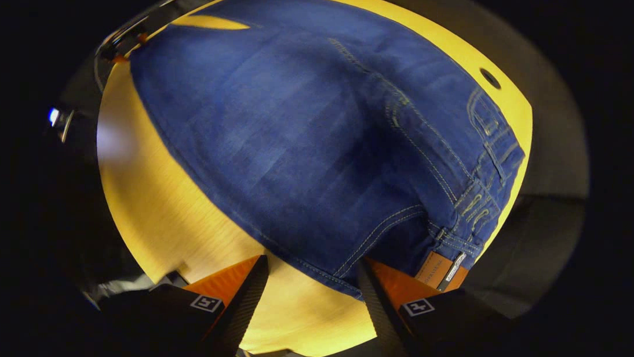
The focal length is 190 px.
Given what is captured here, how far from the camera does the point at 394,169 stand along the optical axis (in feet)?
0.44

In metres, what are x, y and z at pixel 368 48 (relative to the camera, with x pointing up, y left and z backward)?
(0.154, -0.056, -0.143)

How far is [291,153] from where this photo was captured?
134 millimetres

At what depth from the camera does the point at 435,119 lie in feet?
0.43

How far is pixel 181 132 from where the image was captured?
141mm

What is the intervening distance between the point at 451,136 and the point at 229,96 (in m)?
0.20

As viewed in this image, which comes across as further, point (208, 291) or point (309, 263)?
point (309, 263)

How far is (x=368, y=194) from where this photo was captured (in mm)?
132

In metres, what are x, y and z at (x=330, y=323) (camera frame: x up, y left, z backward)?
(-0.157, -0.016, -0.127)

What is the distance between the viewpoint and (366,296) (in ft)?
0.32

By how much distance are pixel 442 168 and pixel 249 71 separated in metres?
0.19

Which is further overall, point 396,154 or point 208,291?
point 396,154

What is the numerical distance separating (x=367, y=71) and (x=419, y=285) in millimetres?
193

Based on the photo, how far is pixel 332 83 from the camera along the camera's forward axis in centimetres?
13.8

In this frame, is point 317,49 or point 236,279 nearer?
point 236,279

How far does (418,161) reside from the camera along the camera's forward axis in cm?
13.0

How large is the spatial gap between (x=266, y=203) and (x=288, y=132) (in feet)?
0.20

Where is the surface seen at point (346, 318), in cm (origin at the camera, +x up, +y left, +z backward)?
(-15.1, -3.1, -12.8)

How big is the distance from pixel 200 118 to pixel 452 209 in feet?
0.78

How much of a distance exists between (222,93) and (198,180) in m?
0.09

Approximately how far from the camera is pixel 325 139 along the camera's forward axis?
0.442ft
